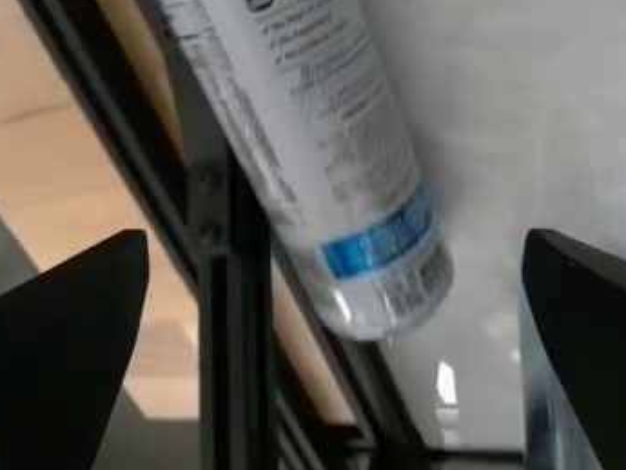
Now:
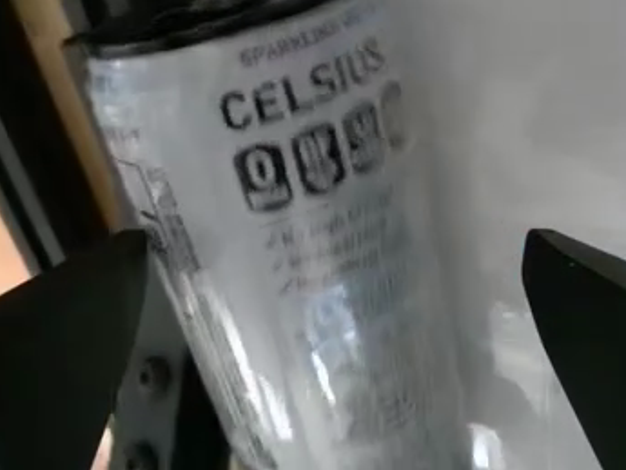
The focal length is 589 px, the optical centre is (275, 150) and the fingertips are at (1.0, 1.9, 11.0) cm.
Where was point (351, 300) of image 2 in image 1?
[320, 64]
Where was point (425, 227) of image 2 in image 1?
[361, 24]
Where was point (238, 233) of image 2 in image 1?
[246, 27]
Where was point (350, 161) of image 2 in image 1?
out of view
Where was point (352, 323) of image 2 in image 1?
[325, 80]
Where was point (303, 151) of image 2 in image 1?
out of view
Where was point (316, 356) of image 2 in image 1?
[306, 106]
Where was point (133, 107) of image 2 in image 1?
out of view
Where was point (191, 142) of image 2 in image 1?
out of view
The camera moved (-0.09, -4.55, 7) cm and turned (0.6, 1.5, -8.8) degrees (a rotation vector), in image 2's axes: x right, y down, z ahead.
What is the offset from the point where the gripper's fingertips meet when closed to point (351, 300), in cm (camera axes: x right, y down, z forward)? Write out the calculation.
In image 1: (320, 64)
Lens distortion: small
Without the rotation = (320, 64) rotated by (-0.6, -1.5, 8.8) degrees = (317, 77)
Parallax in y = 77 - 300 = -223 px
Pixels from centre = 77 - 150 = -73 px
Depth = (focal length * move down - pixels from centre * move ahead) / parallax = (589 * (-4.55) - (-73) * 7) / (-223) = (-2679.95 - (-511)) / (-223) = -2168.95 / (-223) = 9.7 cm
Right of the camera = (x - centre x) * depth / focal length = (351 - 275) * 9.7 / 589 = 1.3 cm
Down from the camera = (y - centre y) * depth / focal length = (300 - 150) * 9.7 / 589 = 2.5 cm
From the fingertips = (right, down, depth) - fingertips = (1.3, 2.5, 9.7) - (1.0, 1.9, 11.0) = (0.3, 0.6, -1.3) cm
Is that point where the fingertips would close? yes
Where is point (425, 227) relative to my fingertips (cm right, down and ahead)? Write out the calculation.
In image 1: (361, 24)
Lens distortion: small
Without the rotation = (361, 24) rotated by (-0.6, -1.5, 8.8) degrees = (363, 44)
Parallax in y = 44 - 227 = -183 px
Pixels from centre = 44 - 150 = -106 px
Depth = (focal length * move down - pixels from centre * move ahead) / parallax = (589 * (-4.55) - (-106) * 7) / (-183) = (-2679.95 - (-742)) / (-183) = -1937.95 / (-183) = 10.6 cm
Right of the camera = (x - centre x) * depth / focal length = (425 - 275) * 10.6 / 589 = 2.7 cm
Down from the camera = (y - centre y) * depth / focal length = (227 - 150) * 10.6 / 589 = 1.4 cm
From the fingertips = (right, down, depth) - fingertips = (2.7, 1.4, 10.6) - (1.0, 1.9, 11.0) = (1.7, -0.5, -0.4) cm
Is that point where the fingertips would close? yes
